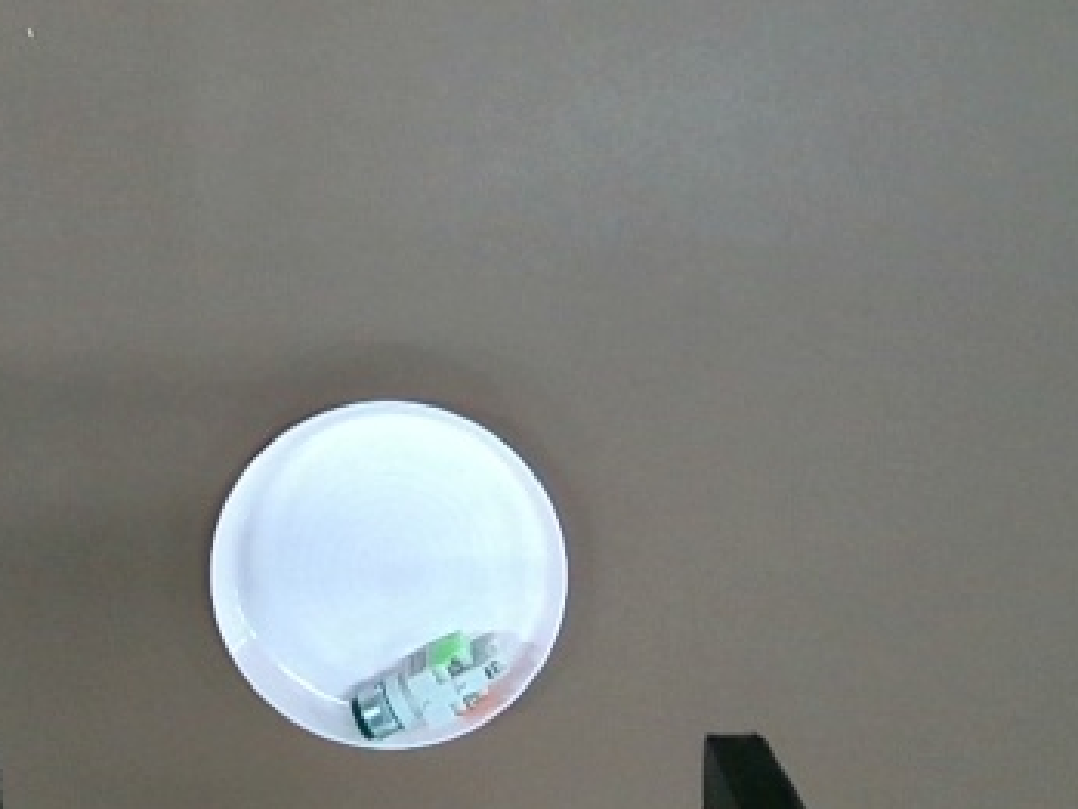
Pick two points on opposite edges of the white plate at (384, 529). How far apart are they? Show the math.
Real size ≈ 18.5 cm
Edge pixels: (211, 575), (566, 575)
Size in pixels = 566 - 211 = 355 px
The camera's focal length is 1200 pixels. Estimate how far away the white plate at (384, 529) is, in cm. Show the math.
Depth = focal length · real size / size in pixels = 1200 · 18.5 / 355 = 62.5 cm
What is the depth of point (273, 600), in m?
0.633
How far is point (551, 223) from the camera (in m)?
0.616
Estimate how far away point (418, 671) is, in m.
0.612
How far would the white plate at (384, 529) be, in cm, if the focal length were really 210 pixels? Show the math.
Depth = focal length · real size / size in pixels = 210 · 18.5 / 355 = 10.9 cm
